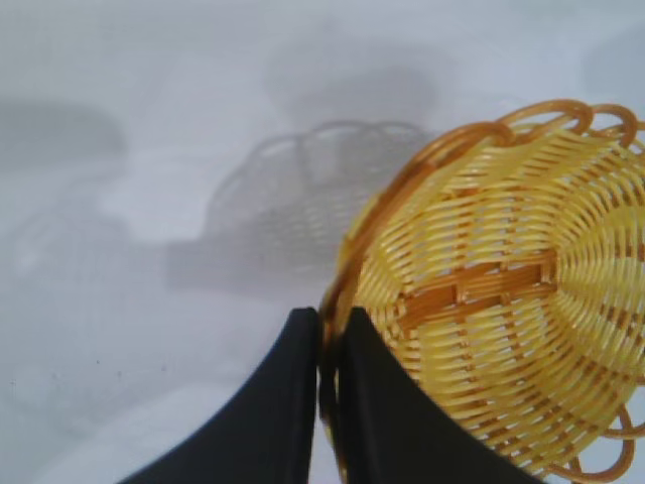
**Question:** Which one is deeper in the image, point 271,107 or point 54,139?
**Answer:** Point 271,107

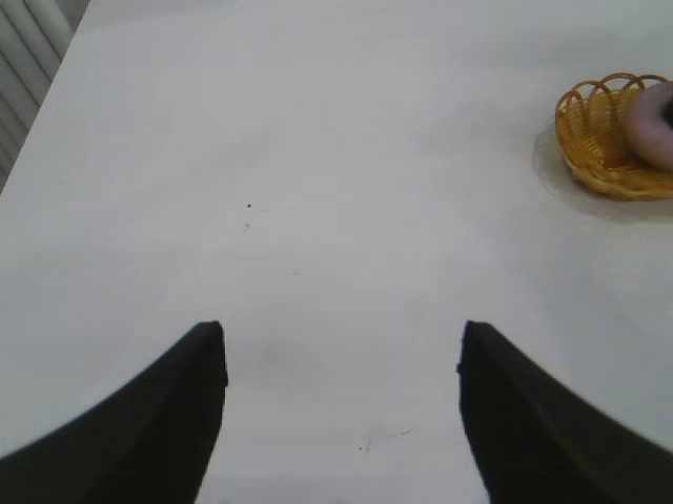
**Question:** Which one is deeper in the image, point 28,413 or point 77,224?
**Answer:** Point 77,224

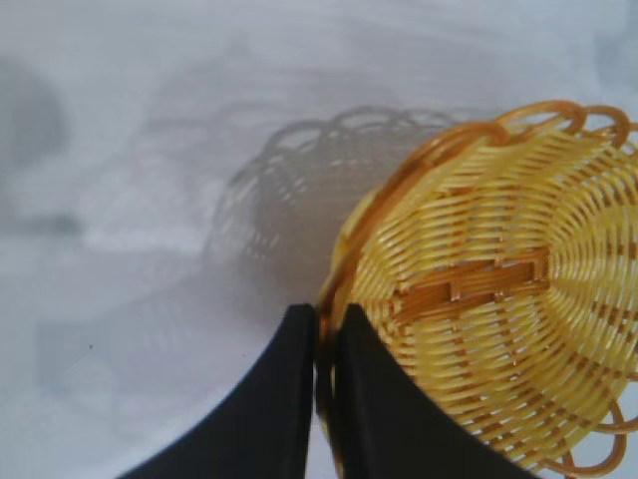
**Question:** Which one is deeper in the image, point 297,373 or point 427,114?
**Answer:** Point 427,114

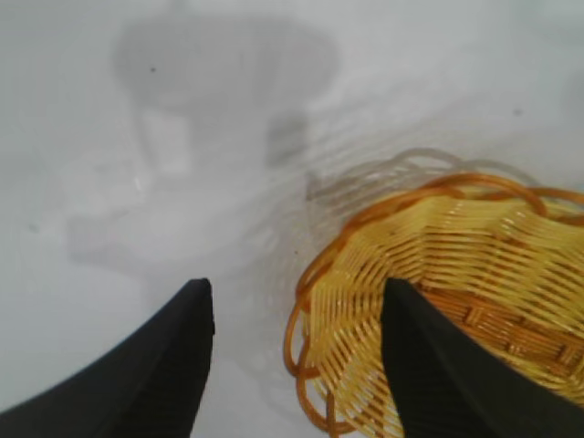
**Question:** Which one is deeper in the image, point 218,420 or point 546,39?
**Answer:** Point 218,420

